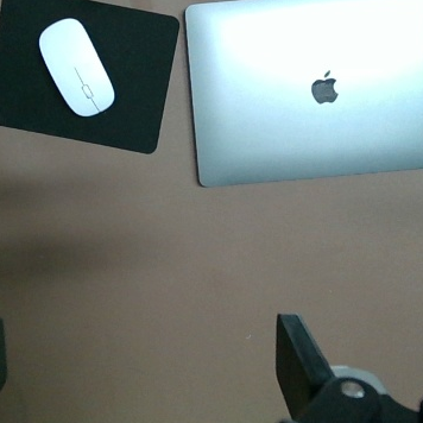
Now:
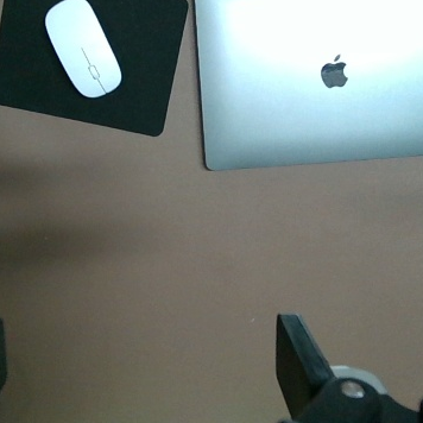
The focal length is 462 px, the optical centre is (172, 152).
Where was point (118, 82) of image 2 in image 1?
[111, 101]
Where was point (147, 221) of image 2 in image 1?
[142, 238]
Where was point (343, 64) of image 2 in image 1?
[333, 80]
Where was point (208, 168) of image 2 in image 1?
[202, 184]
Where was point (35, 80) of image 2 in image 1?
[29, 100]
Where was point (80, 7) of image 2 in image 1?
[73, 28]
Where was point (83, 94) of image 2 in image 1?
[77, 113]
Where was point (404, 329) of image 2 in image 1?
[402, 344]
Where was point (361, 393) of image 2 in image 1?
on the gripper
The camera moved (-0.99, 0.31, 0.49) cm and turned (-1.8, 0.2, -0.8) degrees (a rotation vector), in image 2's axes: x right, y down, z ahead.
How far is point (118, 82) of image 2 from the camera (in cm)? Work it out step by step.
In image 1: (111, 101)
Lens distortion: small
With the camera's turn undone = (111, 101) rotated by (1.8, -0.2, 0.8) degrees = (110, 85)
Parallax in x = 110 - 118 = -8 px, too small to triangulate
Depth ≈ 52.0 cm
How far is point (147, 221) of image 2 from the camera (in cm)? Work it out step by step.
In image 1: (142, 238)
Lens distortion: small
With the camera's turn undone = (142, 238) rotated by (1.8, -0.2, 0.8) degrees = (139, 223)
Parallax in x = 139 - 147 = -8 px, too small to triangulate
Depth ≈ 56.4 cm
